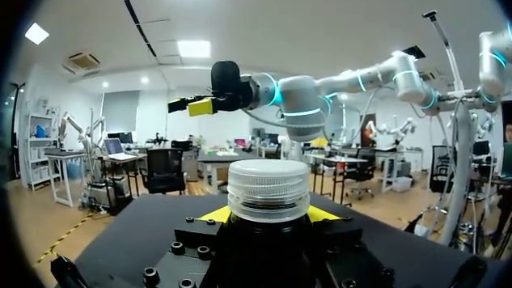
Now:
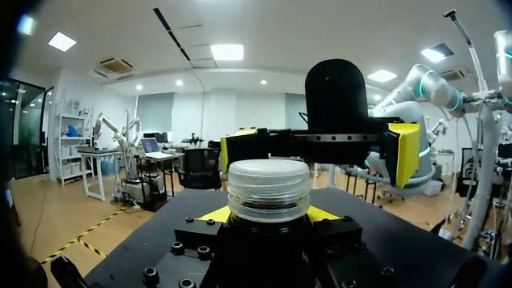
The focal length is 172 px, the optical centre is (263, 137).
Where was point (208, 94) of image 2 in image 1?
[172, 92]
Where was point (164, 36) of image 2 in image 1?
[132, 30]
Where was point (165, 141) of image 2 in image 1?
[130, 141]
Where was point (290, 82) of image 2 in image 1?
hidden
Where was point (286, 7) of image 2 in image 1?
[257, 4]
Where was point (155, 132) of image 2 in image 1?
[120, 132]
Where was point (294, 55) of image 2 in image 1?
[262, 53]
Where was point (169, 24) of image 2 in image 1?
[138, 17]
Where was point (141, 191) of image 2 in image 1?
[107, 195]
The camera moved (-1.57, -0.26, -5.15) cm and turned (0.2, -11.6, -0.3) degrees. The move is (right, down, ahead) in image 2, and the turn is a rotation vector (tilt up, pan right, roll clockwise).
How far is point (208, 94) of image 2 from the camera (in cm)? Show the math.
Same point in image 1: (172, 92)
Lens distortion: too large to triangulate
Depth by eye ≈ 398.0 cm
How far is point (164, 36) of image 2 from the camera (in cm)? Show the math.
Same point in image 1: (132, 30)
Lens distortion: too large to triangulate
Depth by eye ≈ 176.6 cm
